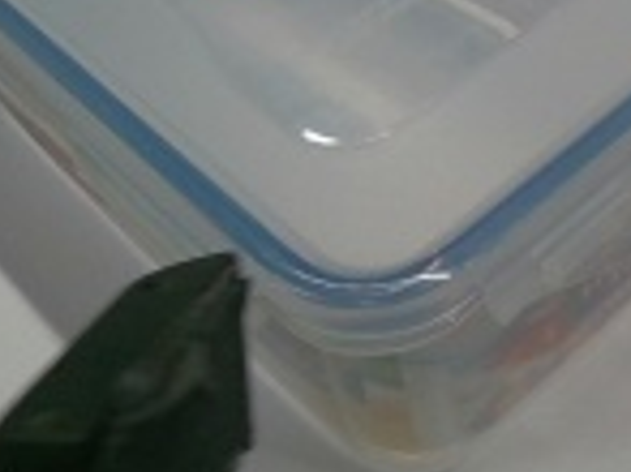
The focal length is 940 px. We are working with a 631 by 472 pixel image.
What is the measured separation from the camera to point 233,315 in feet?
0.304

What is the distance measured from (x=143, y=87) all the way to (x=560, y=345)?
96 mm

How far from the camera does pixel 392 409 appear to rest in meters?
0.172

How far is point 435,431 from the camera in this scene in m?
0.178

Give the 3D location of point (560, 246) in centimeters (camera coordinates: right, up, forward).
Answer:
(3.8, -0.2, 14.0)

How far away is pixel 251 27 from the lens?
167mm

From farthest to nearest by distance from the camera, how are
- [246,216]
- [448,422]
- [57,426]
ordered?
[448,422] → [246,216] → [57,426]

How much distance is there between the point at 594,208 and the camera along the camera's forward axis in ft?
0.465

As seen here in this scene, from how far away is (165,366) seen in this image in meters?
0.079

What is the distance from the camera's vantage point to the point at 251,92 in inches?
6.21

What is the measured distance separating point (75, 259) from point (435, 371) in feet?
0.355

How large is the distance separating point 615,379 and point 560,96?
6.9cm

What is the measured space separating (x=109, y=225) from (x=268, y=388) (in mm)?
67

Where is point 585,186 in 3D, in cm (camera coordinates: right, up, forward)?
(4.2, 0.8, 13.9)

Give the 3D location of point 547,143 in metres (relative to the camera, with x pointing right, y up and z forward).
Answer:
(0.036, 0.014, 0.141)

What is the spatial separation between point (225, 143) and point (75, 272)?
0.316ft

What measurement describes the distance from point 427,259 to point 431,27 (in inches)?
1.88

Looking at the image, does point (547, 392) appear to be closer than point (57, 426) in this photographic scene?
No

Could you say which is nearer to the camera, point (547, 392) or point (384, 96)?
point (384, 96)

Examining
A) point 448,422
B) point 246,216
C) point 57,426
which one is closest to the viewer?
point 57,426

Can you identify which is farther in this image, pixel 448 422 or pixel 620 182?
pixel 448 422

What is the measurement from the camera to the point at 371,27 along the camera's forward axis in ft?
0.534

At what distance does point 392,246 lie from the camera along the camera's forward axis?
5.34 inches
